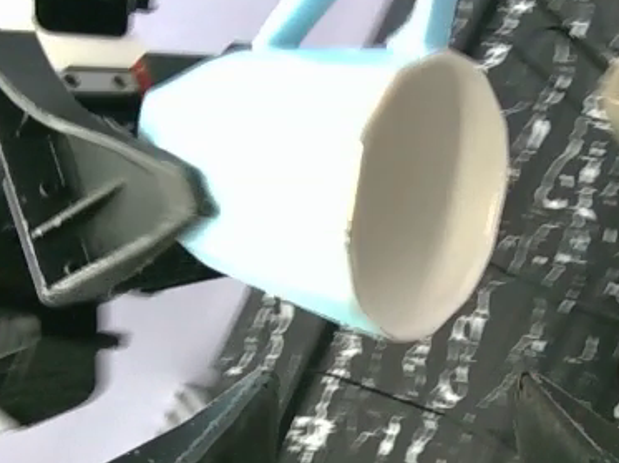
distance from camera to the point at x=17, y=268: 0.327 m.
the point at x=309, y=199 camera distance: 0.169 m.
direct distance the point at x=17, y=268–the point at x=309, y=199: 0.211 m.
